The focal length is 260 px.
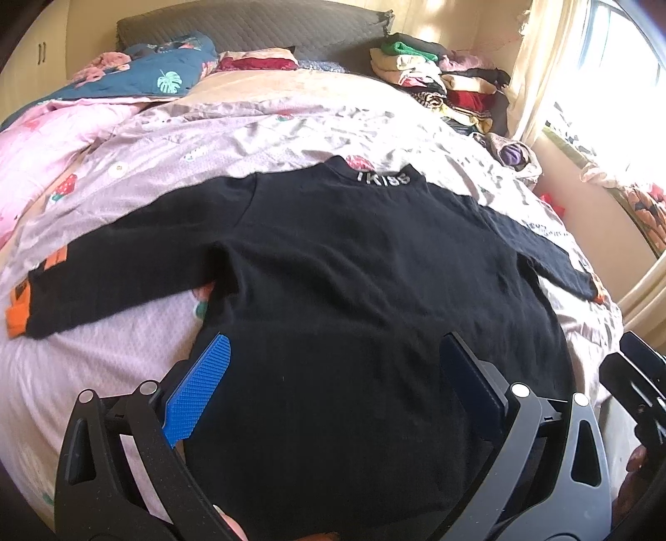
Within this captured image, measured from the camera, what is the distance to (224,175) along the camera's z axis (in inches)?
12.69

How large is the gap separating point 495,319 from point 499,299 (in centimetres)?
4.0

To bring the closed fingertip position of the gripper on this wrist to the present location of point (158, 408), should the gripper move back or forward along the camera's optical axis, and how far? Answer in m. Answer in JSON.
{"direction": "back", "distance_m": 0.072}

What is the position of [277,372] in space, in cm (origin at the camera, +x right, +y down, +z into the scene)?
(-3.9, 7.5, 16.8)

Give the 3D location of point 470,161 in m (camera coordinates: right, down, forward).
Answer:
(0.379, -0.287, 0.589)

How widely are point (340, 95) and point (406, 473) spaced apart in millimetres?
1095

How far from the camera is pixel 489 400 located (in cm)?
6.4

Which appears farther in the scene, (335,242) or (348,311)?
(335,242)

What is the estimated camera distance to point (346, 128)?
539mm

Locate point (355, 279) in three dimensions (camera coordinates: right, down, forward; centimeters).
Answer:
(2.1, 1.2, 23.9)

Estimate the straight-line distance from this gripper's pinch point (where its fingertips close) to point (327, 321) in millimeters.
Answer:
73

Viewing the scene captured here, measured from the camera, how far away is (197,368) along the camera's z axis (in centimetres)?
8.1

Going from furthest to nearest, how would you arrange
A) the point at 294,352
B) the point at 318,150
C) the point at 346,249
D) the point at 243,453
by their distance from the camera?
the point at 318,150 > the point at 346,249 > the point at 294,352 > the point at 243,453

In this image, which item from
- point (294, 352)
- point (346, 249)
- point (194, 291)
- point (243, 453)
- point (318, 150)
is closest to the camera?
point (243, 453)

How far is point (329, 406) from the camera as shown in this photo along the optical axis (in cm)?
16.1

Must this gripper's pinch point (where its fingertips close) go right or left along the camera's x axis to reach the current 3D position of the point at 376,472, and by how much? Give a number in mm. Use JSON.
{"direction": "right", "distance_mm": 31}

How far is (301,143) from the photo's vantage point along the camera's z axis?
431mm

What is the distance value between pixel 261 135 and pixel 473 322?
46.0 centimetres

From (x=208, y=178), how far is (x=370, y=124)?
1.486 ft

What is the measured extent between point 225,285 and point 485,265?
1.004ft

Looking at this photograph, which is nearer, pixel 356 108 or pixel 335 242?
pixel 335 242

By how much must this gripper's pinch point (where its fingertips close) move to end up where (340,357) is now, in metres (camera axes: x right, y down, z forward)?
(0.006, 0.033, 0.052)

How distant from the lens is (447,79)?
1260mm

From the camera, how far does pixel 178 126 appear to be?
40.8 centimetres

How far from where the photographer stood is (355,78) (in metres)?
1.247

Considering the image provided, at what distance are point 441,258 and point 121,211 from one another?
412mm
